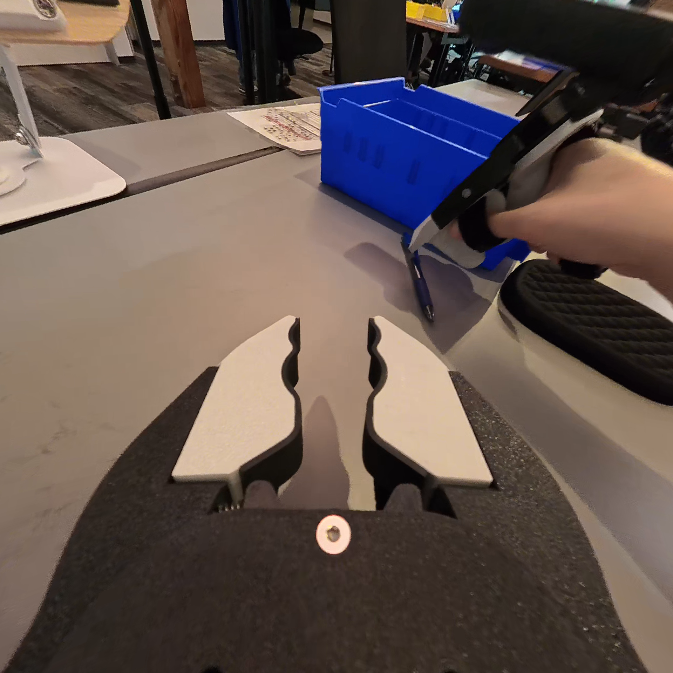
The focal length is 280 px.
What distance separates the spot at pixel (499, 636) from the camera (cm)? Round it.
It's about 4 cm away.
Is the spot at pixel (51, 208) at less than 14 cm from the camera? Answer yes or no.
no
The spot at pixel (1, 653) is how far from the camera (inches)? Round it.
4 in from the camera.
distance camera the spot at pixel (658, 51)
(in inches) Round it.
About 5 in from the camera.
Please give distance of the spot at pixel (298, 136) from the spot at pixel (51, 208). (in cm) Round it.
38 cm or so.
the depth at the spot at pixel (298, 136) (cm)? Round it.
It's about 50 cm away.
